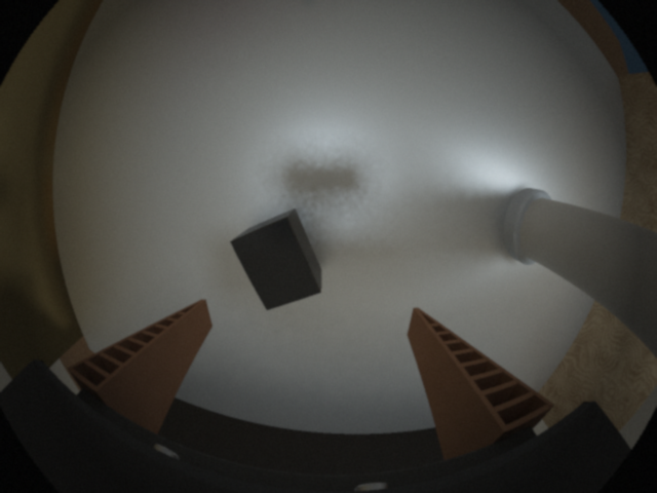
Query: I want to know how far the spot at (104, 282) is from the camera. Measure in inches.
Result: Its depth is about 8.4 inches.
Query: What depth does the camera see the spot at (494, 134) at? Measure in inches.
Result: I'd estimate 6.7 inches.
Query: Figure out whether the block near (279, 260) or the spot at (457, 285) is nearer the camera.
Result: It looks like the block near (279, 260) is nearer.
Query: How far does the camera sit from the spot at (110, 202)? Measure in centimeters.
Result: Its depth is about 18.1 centimeters.
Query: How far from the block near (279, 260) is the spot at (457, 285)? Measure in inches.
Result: roughly 7.4 inches
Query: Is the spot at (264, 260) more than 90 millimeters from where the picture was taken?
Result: Yes
